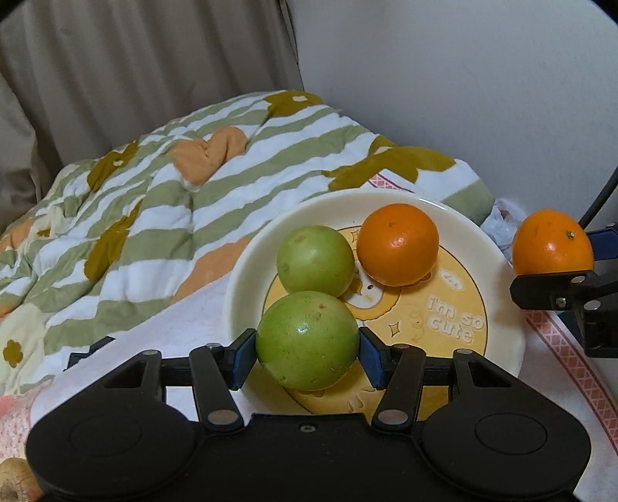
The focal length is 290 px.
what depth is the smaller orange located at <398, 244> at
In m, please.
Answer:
0.178 metres
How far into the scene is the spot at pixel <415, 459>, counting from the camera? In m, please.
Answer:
0.047 metres
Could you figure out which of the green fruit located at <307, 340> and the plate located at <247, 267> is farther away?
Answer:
the plate
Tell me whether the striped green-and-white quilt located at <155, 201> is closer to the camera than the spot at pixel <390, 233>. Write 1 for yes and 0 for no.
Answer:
0
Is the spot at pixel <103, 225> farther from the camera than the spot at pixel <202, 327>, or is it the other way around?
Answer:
the spot at pixel <103, 225>
